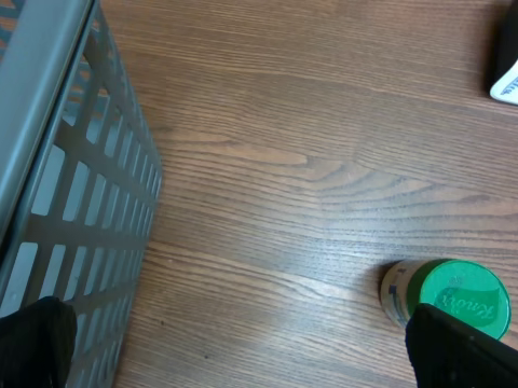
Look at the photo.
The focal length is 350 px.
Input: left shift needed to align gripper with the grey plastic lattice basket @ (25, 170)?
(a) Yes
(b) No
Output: a
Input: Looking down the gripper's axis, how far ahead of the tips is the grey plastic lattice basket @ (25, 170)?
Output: 7 mm
